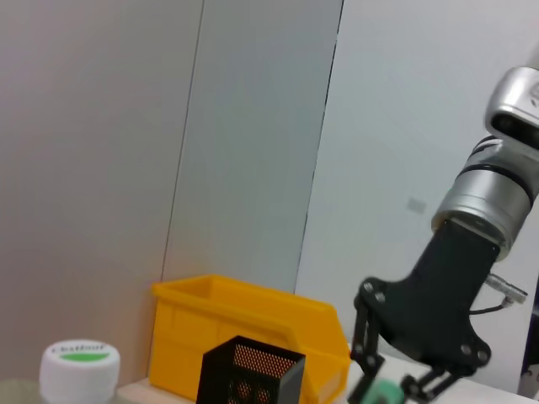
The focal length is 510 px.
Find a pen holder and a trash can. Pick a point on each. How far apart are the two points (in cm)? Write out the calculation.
Pen holder: pixel (248, 375), depth ≈ 42.3 cm
Trash can: pixel (253, 321), depth ≈ 55.0 cm
Gap in the image plane ≈ 1.6 cm
Depth gap = 55.0 - 42.3 = 12.7 cm
Distance = √(gap in the image plane² + depth gap²) = √(1.6² + 12.7²) = 12.8 cm
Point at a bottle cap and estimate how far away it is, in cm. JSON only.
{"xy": [79, 370], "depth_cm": 20.9}
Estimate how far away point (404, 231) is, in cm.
92.3
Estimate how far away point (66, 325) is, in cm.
52.0
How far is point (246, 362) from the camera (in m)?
0.499
